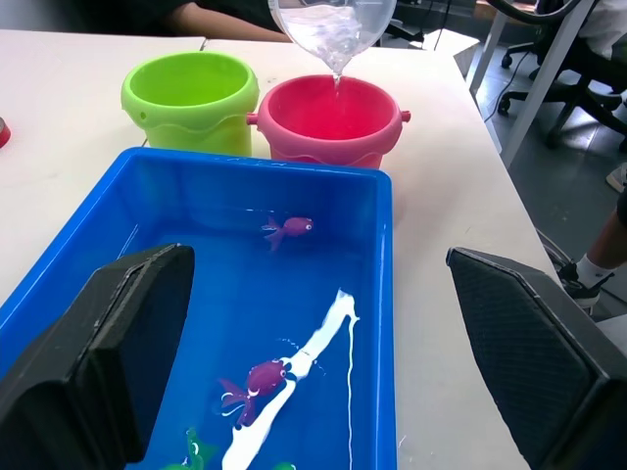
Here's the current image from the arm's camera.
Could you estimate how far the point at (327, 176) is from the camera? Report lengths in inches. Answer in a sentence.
The camera sees the point at (327, 176) at a depth of 10.8 inches.
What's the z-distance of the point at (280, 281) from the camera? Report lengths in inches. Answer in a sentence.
In camera coordinates, the point at (280, 281) has a depth of 11.2 inches.
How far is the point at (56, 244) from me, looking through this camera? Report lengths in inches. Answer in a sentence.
From where the picture was taken, the point at (56, 244) is about 8.6 inches away.
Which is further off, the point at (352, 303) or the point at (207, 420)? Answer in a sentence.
Comparing the point at (207, 420) and the point at (352, 303), the more distant object is the point at (352, 303).
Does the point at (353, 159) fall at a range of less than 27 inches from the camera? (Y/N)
Y
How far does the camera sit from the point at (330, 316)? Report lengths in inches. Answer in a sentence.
The distance between the camera and the point at (330, 316) comes out to 10.4 inches.
